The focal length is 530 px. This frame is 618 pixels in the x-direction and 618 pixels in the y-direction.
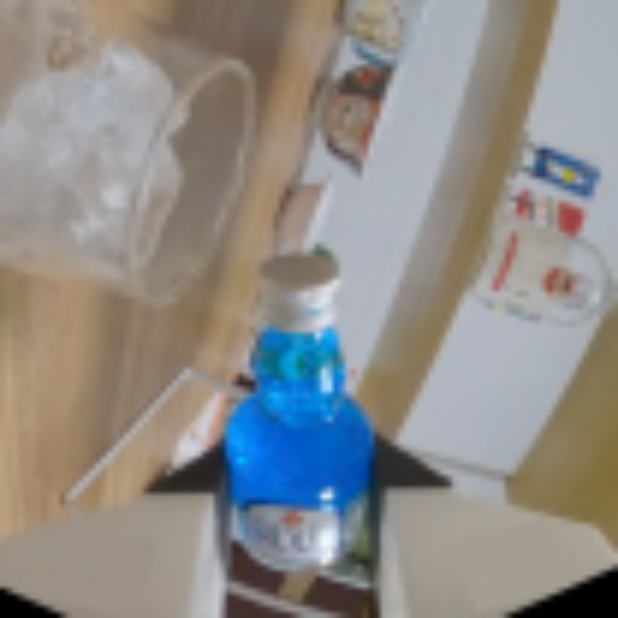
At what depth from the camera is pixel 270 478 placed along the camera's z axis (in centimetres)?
11.0

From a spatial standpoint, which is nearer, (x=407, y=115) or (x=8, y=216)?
(x=8, y=216)

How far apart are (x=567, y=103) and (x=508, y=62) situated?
193.6cm

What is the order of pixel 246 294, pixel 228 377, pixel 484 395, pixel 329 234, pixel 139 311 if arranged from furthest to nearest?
pixel 484 395, pixel 329 234, pixel 228 377, pixel 246 294, pixel 139 311

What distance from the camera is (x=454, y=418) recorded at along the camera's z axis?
2.33 meters

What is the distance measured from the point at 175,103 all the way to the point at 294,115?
446 millimetres

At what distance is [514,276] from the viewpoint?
19.7cm

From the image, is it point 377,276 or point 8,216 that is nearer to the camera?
point 8,216

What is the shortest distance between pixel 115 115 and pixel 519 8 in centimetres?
15.7

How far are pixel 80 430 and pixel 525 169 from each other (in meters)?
1.94

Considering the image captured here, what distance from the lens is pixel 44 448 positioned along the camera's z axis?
0.820 ft

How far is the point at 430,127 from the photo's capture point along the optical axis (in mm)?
1869

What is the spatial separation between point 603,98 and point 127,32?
2116 millimetres

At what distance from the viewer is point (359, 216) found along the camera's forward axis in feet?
6.76

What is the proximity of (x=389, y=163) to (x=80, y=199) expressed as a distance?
1.97 metres

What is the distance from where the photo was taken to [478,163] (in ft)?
0.59

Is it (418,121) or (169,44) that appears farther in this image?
(418,121)

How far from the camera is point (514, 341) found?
6.999 ft

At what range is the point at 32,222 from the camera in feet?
0.33

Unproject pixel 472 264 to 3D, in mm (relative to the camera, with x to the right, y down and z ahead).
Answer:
(60, -14, 183)

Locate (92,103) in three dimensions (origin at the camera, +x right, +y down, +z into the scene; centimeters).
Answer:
(-4.3, -3.9, 9.0)

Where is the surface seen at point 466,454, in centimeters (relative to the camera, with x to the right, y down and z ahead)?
(75.7, 73.9, 239.8)

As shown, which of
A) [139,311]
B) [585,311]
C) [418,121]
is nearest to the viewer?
[585,311]
